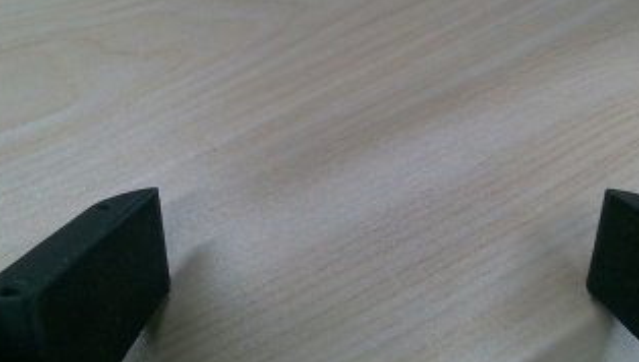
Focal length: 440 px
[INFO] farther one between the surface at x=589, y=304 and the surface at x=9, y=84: the surface at x=9, y=84
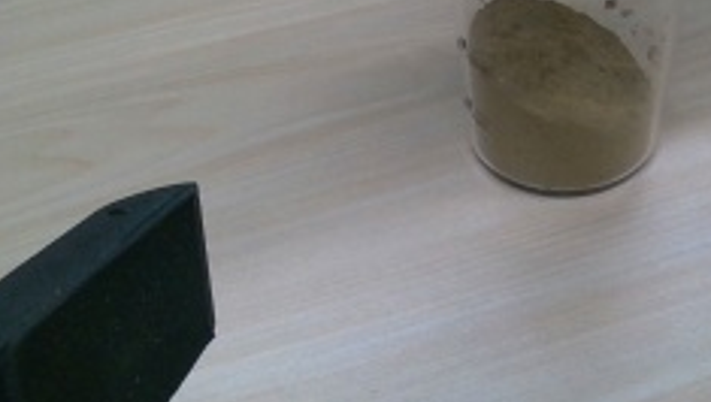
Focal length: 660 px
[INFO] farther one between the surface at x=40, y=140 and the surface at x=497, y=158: the surface at x=40, y=140
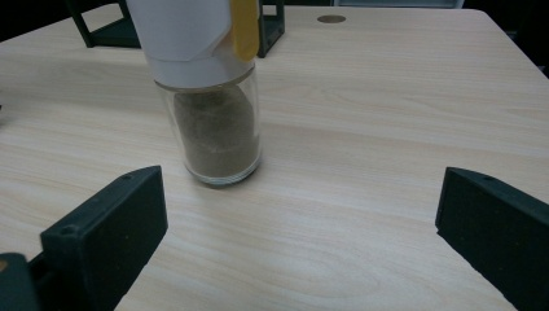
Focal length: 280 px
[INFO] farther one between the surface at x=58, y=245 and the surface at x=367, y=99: the surface at x=367, y=99
